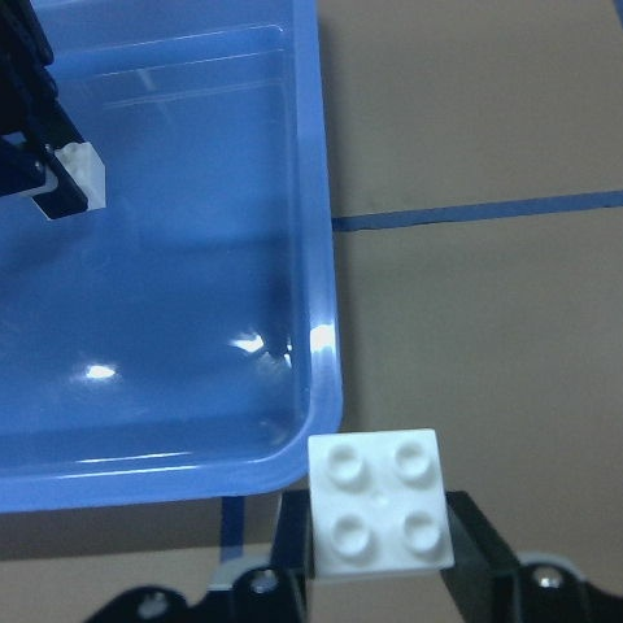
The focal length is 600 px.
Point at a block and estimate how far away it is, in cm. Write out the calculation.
Position in the image: (378, 502)
Edge pixels: (376, 433), (384, 574)
Size in the image = √((384 − 376)² + (574 − 433)²) = 141 px
Actual size ≈ 3.3 cm
Distance from the camera = focal length × actual size ÷ size in the image = 600 × 3.3 ÷ 141 = 14.0 cm
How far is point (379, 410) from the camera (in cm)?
27.6
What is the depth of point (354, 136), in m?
0.35
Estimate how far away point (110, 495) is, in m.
0.24
